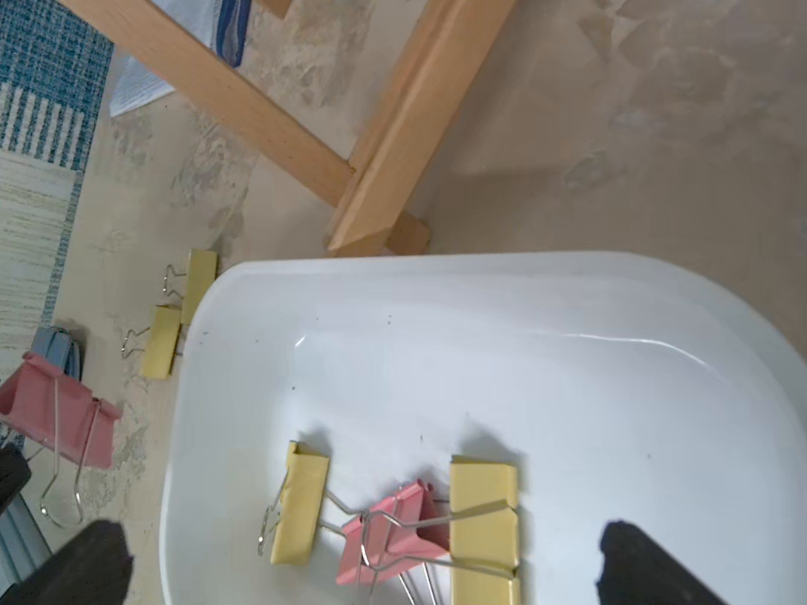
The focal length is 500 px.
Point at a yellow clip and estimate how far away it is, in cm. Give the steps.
Location: (480, 483)
Opposite edges: (450, 540), (518, 538)
Size in pixels = sqrt((518 - 450)**2 + (540 - 538)**2) = 68 px
Real size ~ 2.6 cm
Distance = focal length * real size / size in pixels = 500 * 2.6 / 68 = 19.1 cm
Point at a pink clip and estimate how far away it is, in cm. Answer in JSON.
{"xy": [19, 402], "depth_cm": 19.0}
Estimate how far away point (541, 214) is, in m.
0.210
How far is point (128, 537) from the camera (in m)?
0.399
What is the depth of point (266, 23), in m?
0.376
